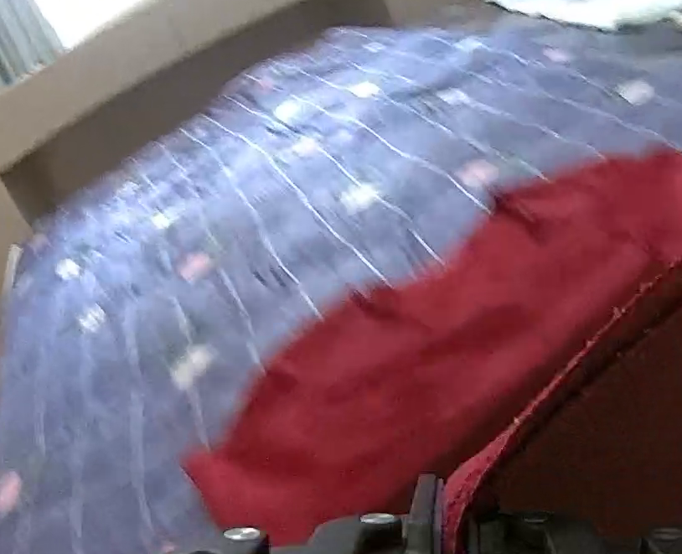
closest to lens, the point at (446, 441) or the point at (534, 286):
the point at (446, 441)
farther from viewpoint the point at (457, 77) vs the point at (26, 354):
the point at (457, 77)
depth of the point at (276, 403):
46 cm
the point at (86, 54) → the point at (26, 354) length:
123 cm
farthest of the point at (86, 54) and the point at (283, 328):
the point at (86, 54)
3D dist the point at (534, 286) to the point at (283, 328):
24 cm
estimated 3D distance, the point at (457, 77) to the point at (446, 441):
72 cm
